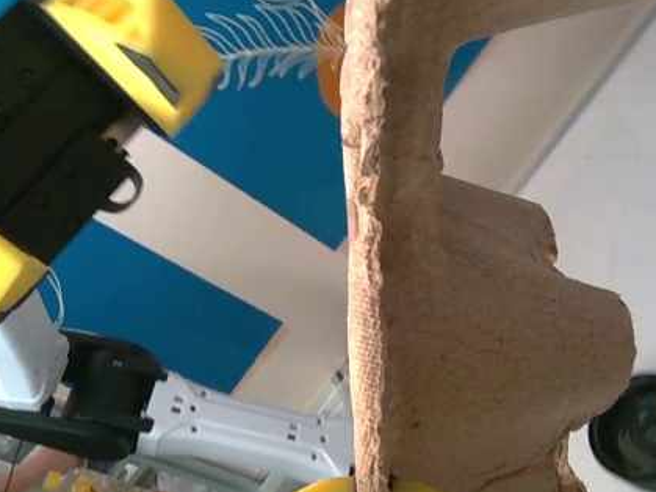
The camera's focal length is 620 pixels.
Input: As seen in the photo, which lies farther from the camera: the surface at (562,426) or the surface at (35,276)?
Output: the surface at (35,276)
Input: From the camera's point of view, is the surface at (273,149) more than 200 centimeters away?
Output: no
Input: How far back from the lens is the surface at (517,63)?
Output: 84.0 centimeters
Input: What distance is the surface at (572,218) from the camera at?
Output: 71.3 centimeters
Input: If I'm looking through this camera, how far away is the surface at (332,215)?
Output: 83.0 centimeters
Input: How far is the surface at (332,215) away from the surface at (35,276)?
Output: 65.5 centimeters
Input: What's the as-the-crow-flies distance from the surface at (572,218) to the surface at (562,426)?
Output: 65.6 centimeters
Input: I'd like to know the distance between the surface at (598,144) and the surface at (517,63).
Output: 17.5 centimeters
